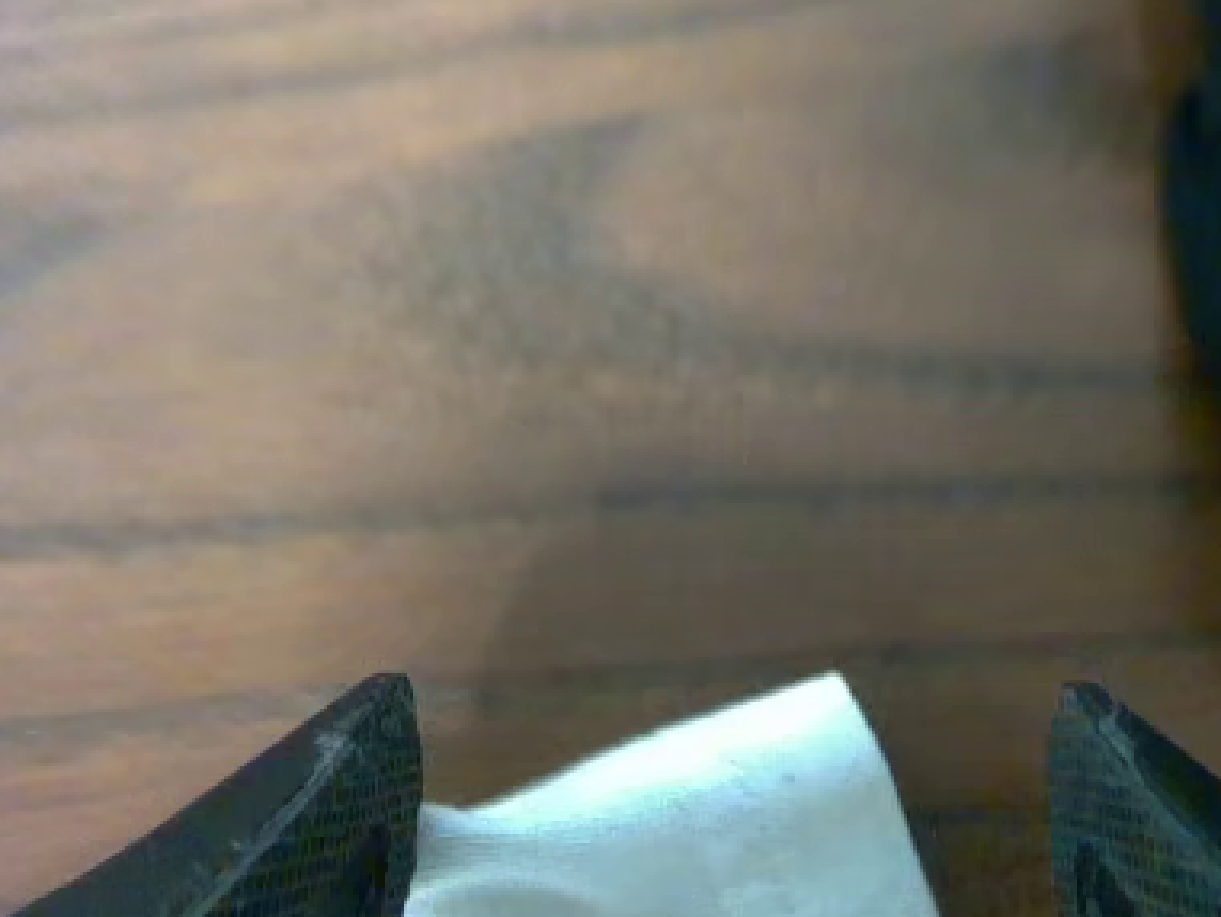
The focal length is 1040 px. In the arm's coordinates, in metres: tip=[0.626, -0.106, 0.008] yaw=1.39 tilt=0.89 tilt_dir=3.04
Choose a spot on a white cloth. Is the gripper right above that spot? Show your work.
White cloth: at (713, 851)
Going straight down, the gripper lands at: (744, 778)
Offset right in the image ≈ -0.004 m
Offset up in the image ≈ -0.007 m
Image right, in the arm's axes = (cos(yaw), sin(yaw)) = (cos(1.39), sin(1.39)) = (0.180, 0.984)
Image up, in the arm's axes = (-sin(yaw), cos(yaw)) = (-0.984, 0.180)
Move = offset right × image right + offset up × image up = -0.004 × (0.180, 0.984) + (-0.007) × (-0.984, 0.180) = (0.006, -0.005) m
New position = tip + move = (0.626, -0.106) + (0.006, -0.005) = (0.632, -0.111) m
Length of the move = √(0.006² + (-0.005)²) = 0.008 m
Lined up (within 0.02 m)? 0.008 < 0.02, so yes
